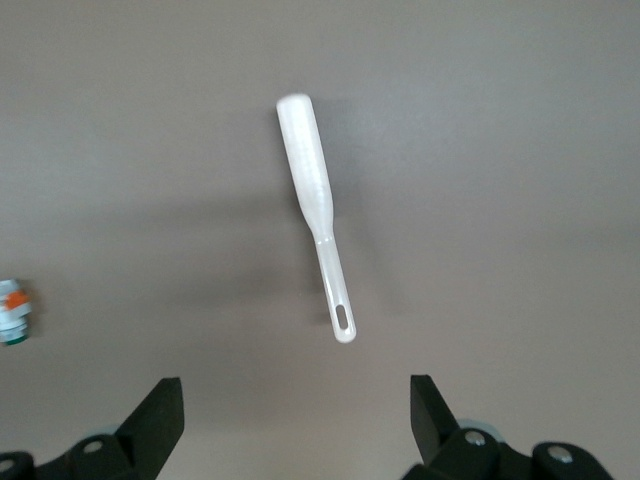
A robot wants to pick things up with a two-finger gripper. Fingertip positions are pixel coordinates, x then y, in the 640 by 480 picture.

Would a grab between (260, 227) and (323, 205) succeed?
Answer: No

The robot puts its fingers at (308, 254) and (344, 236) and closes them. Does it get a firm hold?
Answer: Yes

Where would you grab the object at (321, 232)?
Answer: [[298, 221], [342, 211]]

